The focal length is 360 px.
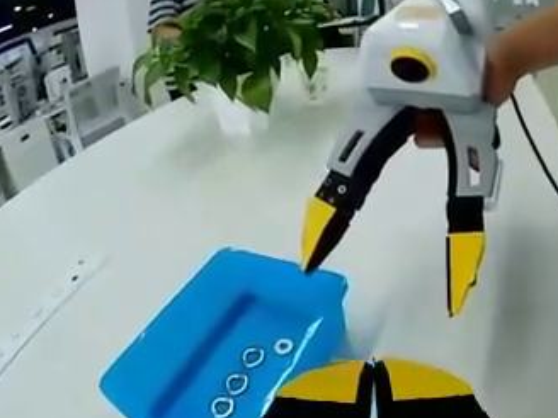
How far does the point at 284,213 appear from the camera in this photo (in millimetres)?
450

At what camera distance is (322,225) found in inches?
9.14

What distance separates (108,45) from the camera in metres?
2.863

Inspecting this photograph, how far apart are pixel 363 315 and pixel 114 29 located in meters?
3.403

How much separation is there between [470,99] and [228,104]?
581 mm

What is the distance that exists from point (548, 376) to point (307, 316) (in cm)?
19.9

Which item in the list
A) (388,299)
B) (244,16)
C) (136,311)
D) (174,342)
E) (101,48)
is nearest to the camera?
(174,342)

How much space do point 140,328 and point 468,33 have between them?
14.37 inches

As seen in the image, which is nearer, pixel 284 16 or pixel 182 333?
pixel 182 333

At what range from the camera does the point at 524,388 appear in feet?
0.596

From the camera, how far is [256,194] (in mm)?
505

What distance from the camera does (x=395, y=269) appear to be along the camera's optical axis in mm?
323

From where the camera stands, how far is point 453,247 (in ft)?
0.609

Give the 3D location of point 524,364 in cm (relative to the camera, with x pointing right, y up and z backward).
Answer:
(17.0, -11.8, -19.7)

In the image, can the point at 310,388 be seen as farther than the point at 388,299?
No

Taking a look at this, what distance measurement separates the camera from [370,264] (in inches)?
13.26

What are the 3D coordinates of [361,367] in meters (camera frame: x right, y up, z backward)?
(0.024, -0.051, -0.105)

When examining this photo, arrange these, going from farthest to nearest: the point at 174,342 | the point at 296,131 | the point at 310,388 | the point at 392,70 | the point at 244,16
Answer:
the point at 296,131 → the point at 244,16 → the point at 174,342 → the point at 392,70 → the point at 310,388

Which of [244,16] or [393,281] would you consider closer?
[393,281]

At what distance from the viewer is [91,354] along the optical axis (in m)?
0.303

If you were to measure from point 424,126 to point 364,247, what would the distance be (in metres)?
0.164

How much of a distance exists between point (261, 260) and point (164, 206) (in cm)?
29.3

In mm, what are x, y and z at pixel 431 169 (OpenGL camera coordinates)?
(212, 57, -470)
